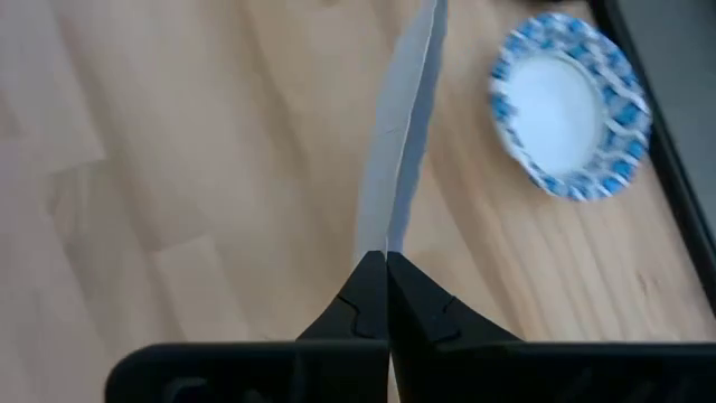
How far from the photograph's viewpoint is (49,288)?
25.1 centimetres

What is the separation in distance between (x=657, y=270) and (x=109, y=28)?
0.588 metres

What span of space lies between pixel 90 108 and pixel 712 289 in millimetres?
655

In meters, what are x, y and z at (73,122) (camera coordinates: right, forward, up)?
(-0.208, 0.268, 0.062)

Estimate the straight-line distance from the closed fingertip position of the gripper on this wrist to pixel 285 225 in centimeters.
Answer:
20.3

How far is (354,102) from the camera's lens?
33.0cm

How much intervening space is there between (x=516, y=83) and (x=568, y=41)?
6.5 cm

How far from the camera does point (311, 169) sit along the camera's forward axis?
312mm

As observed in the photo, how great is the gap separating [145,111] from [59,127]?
0.059 metres

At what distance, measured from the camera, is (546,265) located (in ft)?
1.201

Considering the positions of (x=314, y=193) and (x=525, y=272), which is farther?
(x=525, y=272)

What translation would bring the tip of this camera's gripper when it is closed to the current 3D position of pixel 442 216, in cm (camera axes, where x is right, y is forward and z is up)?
(7.1, 23.1, 0.9)

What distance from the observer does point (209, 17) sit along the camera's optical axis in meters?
0.305

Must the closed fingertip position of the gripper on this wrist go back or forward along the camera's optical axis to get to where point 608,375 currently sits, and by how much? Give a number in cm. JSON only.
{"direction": "back", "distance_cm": 7.2}

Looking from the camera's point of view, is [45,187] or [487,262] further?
[487,262]

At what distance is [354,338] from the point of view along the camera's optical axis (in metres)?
0.059

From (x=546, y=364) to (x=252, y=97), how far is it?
1.012ft

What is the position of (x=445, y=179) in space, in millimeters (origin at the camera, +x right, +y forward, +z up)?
(87, 346, 25)

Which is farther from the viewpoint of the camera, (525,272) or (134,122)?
(525,272)

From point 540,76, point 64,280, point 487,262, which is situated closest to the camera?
point 64,280

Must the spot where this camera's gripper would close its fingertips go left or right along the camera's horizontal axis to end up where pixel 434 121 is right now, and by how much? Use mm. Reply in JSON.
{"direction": "right", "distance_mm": 67}

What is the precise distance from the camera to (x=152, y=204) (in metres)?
0.276

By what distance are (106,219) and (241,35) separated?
18.3cm

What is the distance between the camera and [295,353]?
0.036 m

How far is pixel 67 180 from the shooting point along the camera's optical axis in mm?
262

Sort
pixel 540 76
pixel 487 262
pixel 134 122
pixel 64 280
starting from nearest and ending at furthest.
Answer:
pixel 64 280 < pixel 134 122 < pixel 487 262 < pixel 540 76

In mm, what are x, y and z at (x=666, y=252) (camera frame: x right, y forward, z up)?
(359, 416, -53)
